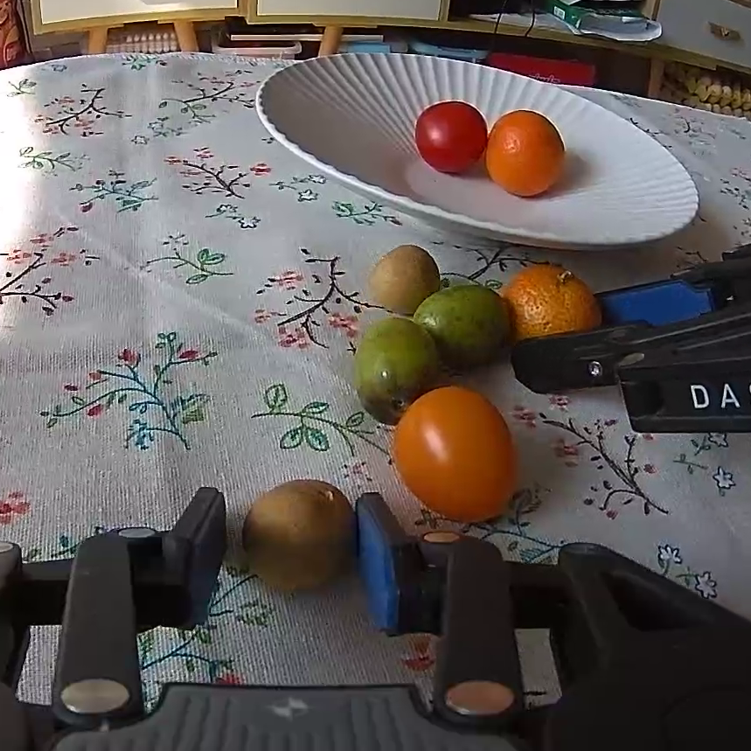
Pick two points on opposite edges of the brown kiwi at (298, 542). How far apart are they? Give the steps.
Physical size ≈ 2.5 cm
Edges: (294, 481), (302, 591)
Size in pixels = √((302 - 294)² + (591 - 481)²) = 110 px
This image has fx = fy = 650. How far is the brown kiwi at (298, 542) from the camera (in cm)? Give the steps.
Distance from the camera = focal length × physical size / size in pixels = 650 × 2.5 / 110 = 14.8 cm
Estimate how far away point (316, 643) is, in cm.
14.1
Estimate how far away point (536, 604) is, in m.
0.090
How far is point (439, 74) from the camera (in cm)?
35.0
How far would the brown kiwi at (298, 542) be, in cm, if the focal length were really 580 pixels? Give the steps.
Distance from the camera = focal length × physical size / size in pixels = 580 × 2.5 / 110 = 13.2 cm
